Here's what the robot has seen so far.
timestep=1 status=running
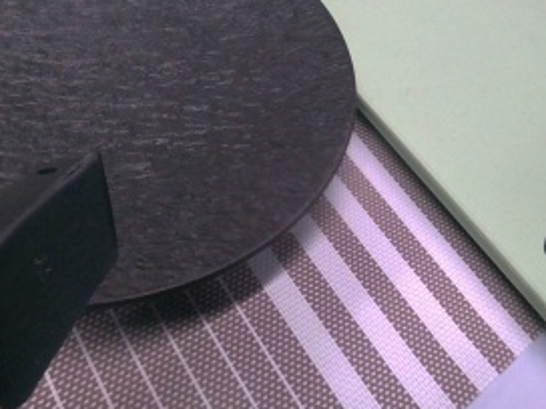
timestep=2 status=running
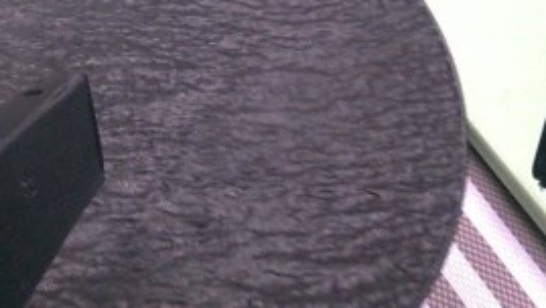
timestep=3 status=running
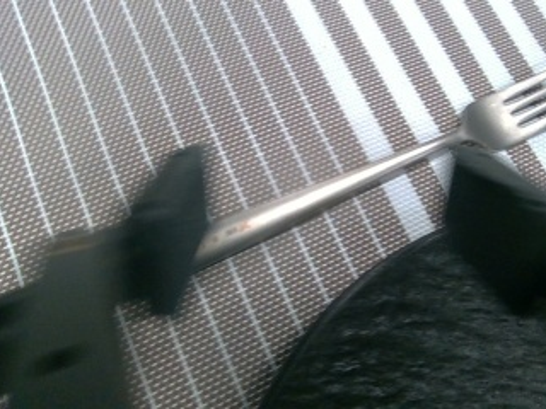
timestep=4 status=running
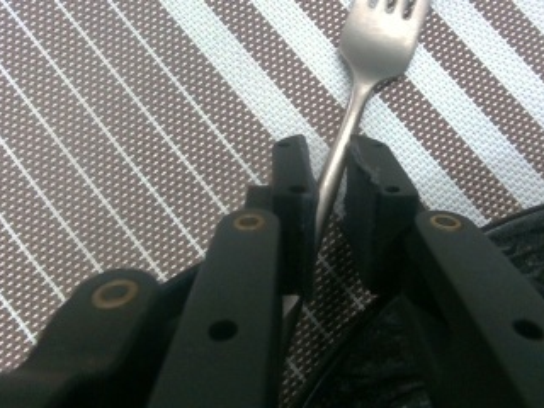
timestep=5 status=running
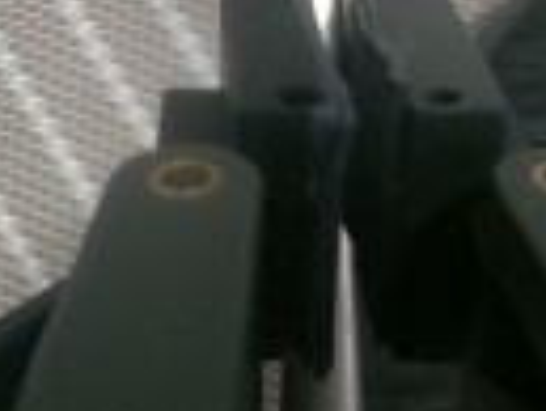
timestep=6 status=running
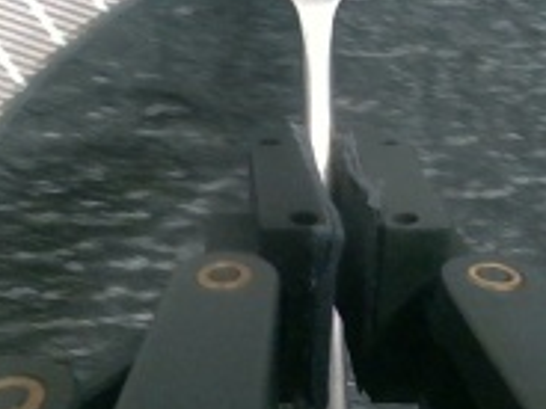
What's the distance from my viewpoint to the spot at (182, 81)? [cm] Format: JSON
{"result_cm": 13.4}
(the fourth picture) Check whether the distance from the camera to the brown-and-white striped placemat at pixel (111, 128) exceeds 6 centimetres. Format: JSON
{"result": true}
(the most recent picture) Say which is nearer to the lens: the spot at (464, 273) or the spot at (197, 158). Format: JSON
{"result": "spot at (464, 273)"}
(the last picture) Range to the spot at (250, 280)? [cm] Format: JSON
{"result_cm": 7.9}
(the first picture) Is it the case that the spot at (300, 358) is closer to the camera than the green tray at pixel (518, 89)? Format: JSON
{"result": true}
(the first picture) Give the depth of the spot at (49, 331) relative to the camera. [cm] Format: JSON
{"result_cm": 7.0}
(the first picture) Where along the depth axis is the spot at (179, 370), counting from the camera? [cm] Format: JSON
{"result_cm": 14.8}
